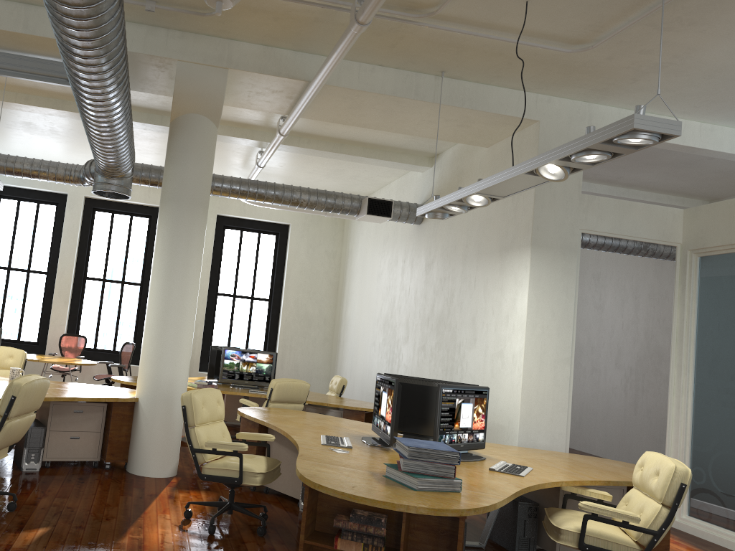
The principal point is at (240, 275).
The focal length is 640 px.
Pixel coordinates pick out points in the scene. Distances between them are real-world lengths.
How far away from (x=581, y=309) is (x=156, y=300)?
395 inches

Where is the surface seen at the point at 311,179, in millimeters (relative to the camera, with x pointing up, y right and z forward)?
(1751, 1297, 11546)

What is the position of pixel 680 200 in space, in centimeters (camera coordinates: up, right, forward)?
(119, 697, 1009)

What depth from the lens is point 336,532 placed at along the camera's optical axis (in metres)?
3.77

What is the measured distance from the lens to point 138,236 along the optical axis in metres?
20.0

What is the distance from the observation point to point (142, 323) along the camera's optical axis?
13107 millimetres

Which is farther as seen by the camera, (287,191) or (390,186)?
(390,186)

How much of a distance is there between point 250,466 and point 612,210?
4997mm

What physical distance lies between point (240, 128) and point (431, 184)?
296cm

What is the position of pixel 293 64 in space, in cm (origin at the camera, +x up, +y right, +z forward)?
(216, 55, 652)

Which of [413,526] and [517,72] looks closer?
[413,526]

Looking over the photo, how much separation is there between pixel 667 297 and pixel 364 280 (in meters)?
5.02

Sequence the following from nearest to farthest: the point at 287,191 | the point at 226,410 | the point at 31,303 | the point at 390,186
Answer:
the point at 287,191 → the point at 226,410 → the point at 390,186 → the point at 31,303

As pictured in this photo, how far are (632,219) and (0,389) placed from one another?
22.3ft

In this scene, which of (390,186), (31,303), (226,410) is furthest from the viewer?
(31,303)

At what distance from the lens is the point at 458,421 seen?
16.0 ft

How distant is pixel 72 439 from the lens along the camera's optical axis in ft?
20.6

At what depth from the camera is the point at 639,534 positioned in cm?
391

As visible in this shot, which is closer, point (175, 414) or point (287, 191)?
point (175, 414)

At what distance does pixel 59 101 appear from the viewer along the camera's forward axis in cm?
881

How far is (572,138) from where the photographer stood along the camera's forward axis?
691cm

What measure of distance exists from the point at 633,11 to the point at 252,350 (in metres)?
6.00

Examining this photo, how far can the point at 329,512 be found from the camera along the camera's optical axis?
380 cm
